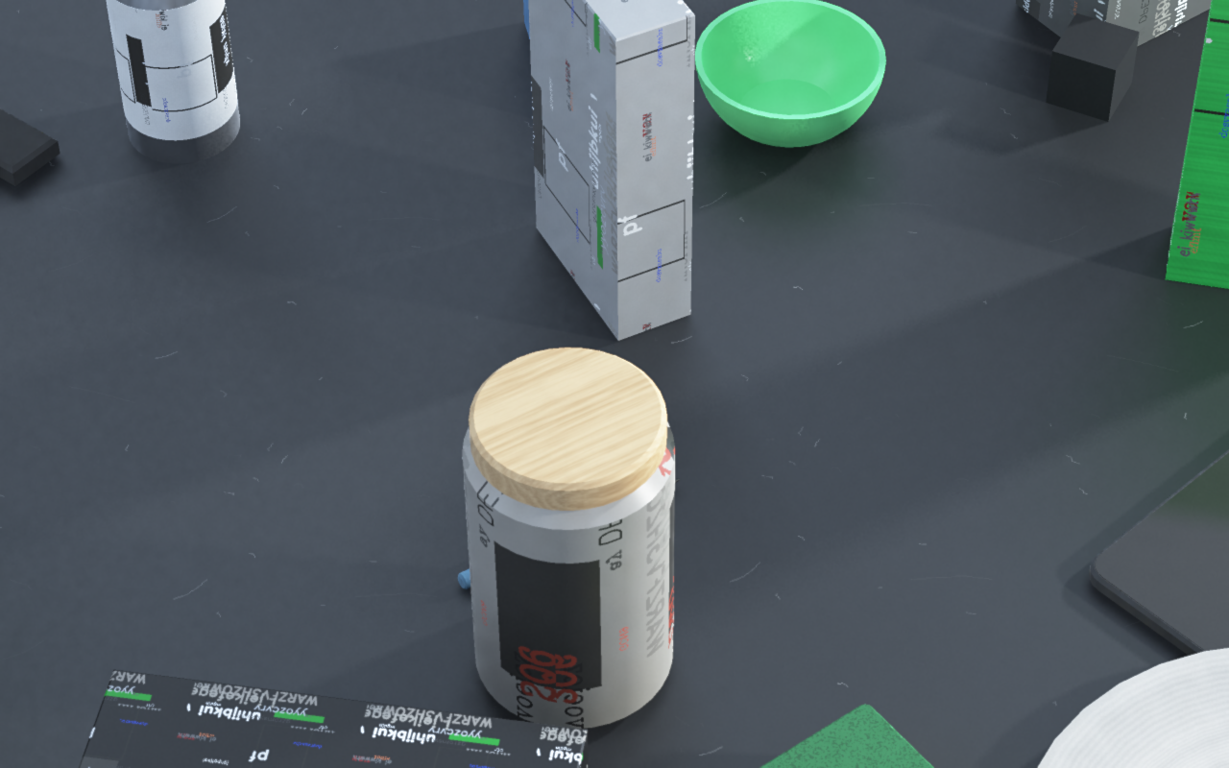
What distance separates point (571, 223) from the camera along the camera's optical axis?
136.6 cm

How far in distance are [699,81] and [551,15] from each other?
0.674 feet

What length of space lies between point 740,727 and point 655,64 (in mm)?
279

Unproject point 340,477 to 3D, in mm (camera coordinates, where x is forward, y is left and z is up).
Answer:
(1306, 119, -41)

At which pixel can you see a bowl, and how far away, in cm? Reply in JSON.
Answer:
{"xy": [789, 70], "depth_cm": 148.5}

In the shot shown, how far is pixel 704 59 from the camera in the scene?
57.24 inches

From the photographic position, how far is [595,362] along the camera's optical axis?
1.15 meters

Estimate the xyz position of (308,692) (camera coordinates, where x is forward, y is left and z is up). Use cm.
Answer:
(122.2, 12.5, -12.6)

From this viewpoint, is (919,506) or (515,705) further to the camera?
(919,506)

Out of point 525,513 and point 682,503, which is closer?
point 525,513

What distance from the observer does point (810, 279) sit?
139.0 centimetres

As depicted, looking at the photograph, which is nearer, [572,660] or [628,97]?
[572,660]

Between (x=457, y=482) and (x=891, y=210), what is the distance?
0.27 metres

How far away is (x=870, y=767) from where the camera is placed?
45.24 inches

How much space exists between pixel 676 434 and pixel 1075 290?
20.6 centimetres

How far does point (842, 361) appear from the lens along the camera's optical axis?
1353mm

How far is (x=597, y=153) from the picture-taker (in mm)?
1303

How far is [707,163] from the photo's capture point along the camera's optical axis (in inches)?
57.00

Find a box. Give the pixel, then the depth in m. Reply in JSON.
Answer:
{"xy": [616, 152], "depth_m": 1.281}
